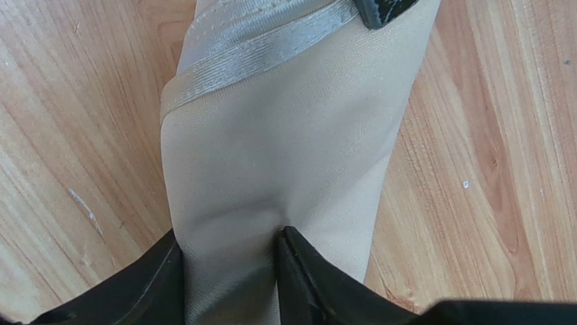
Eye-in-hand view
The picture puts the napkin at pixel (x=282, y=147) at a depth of 13 centimeters.
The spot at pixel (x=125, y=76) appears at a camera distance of 13 centimeters.
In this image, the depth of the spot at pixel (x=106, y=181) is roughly 13 centimeters.
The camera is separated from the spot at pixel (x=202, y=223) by 13 centimeters.
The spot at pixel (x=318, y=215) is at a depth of 15 centimeters.
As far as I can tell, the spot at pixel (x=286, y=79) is 13 centimeters from the camera.
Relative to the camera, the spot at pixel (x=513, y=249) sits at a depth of 22 centimeters.
